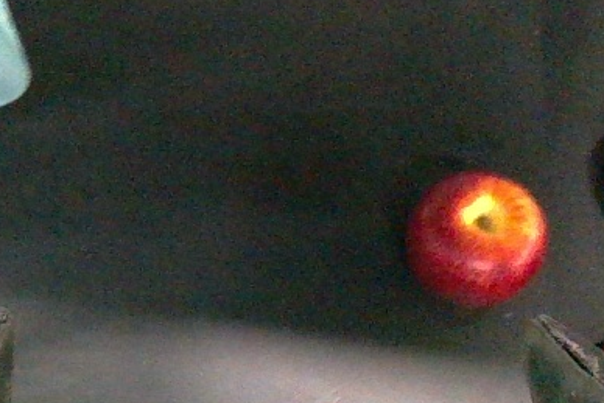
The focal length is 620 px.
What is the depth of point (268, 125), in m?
0.48
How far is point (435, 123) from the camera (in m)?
0.46
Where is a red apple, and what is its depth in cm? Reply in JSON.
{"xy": [475, 240], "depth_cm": 36.8}
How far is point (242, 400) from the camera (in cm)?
39.5
